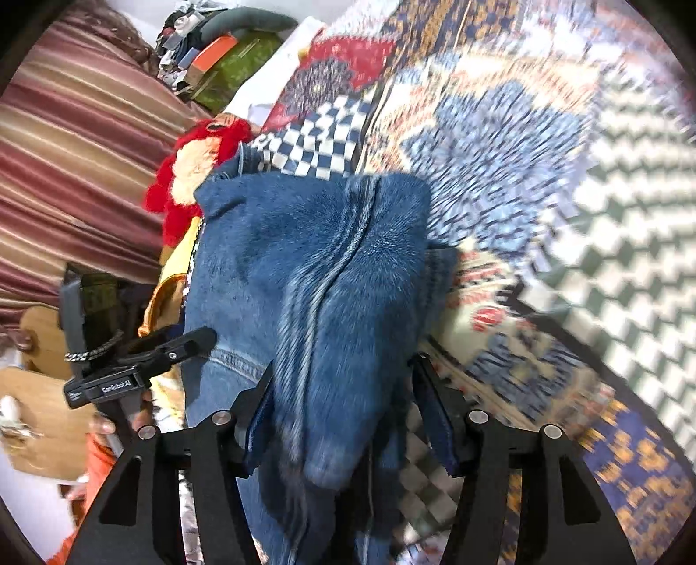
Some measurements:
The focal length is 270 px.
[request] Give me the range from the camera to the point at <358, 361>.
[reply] 8.6 cm or so.
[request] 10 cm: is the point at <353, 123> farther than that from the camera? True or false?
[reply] true
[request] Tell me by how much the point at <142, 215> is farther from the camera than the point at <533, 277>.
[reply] Estimated 107.1 cm.
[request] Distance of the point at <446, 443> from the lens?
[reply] I'd say 6.5 cm.
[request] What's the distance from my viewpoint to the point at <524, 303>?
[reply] Around 10.6 cm.
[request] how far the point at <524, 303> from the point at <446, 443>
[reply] The distance is about 7.7 cm.
